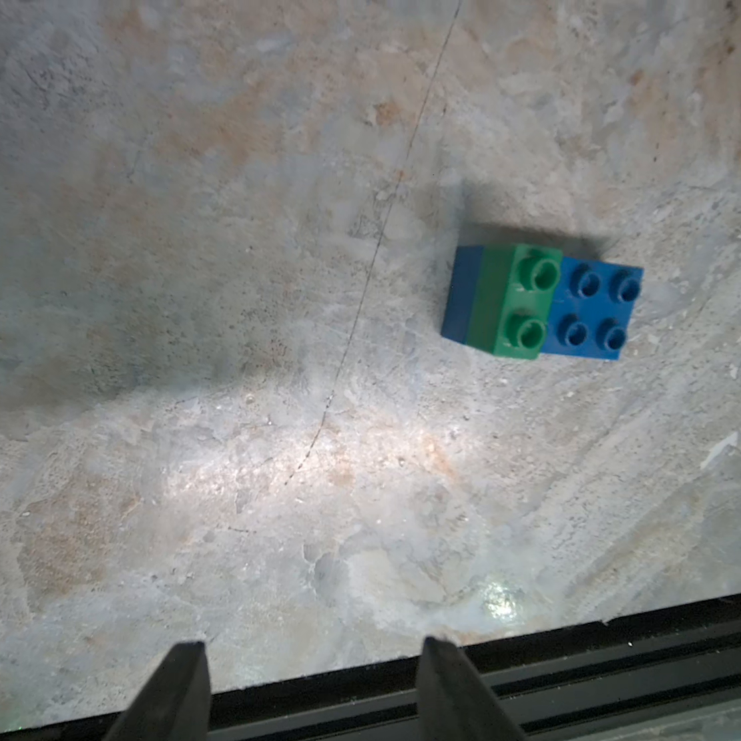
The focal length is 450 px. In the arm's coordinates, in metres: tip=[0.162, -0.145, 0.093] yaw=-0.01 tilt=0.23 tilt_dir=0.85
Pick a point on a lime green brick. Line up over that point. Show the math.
Lime green brick: at (521, 271)
Spot straight below the gripper: (276, 476)
Offset right in the image ≈ 0.071 m
Offset up in the image ≈ 0.074 m
Image right, in the arm's axes = (cos(yaw), sin(yaw)) = (cos(-0.01), sin(-0.01)) = (1.000, -0.010)
Image up, in the arm's axes = (-sin(yaw), cos(yaw)) = (0.010, 1.000)
Move = offset right · image right + offset up · image up = 0.071 · (1.000, -0.010) + 0.074 · (0.010, 1.000) = (0.072, 0.073) m
New position = tip + move = (0.162, -0.145) + (0.072, 0.073) = (0.234, -0.072) m
Length of the move = √(0.072² + 0.073²) = 0.103 m
Already lined up (within 0.02 m)? 0.103 ≥ 0.02, so no
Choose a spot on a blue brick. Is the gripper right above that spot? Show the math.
Blue brick: at (596, 293)
Spot straight below the gripper: (276, 476)
Offset right in the image ≈ 0.109 m
Offset up in the image ≈ 0.067 m
Image right, in the arm's axes = (cos(yaw), sin(yaw)) = (cos(-0.01), sin(-0.01)) = (1.000, -0.010)
Image up, in the arm's axes = (-sin(yaw), cos(yaw)) = (0.010, 1.000)
Move = offset right · image right + offset up · image up = 0.109 · (1.000, -0.010) + 0.067 · (0.010, 1.000) = (0.110, 0.066) m
New position = tip + move = (0.162, -0.145) + (0.110, 0.066) = (0.272, -0.079) m
Length of the move = √(0.110² + 0.066²) = 0.128 m
Lined up (within 0.02 m)? 0.128 ≥ 0.02, so no
